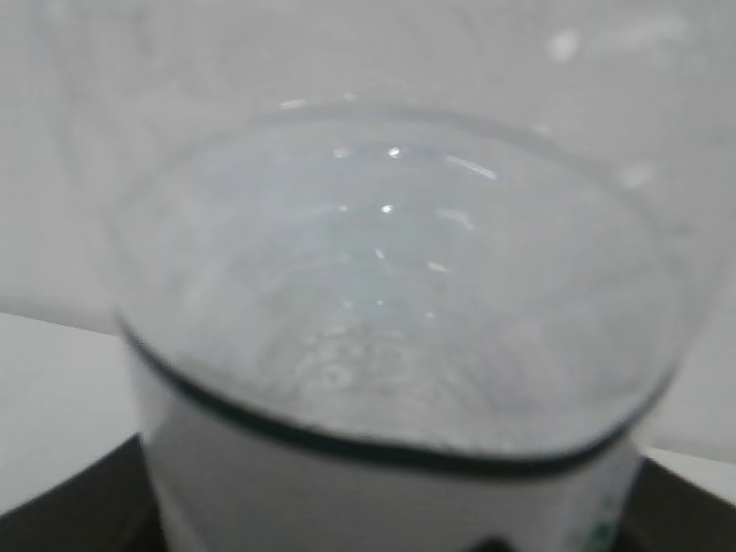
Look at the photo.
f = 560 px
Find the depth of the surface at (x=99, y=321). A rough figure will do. 46 centimeters
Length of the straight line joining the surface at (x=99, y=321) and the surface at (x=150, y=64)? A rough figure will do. 22 centimeters
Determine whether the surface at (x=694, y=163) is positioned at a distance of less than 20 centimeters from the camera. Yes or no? no
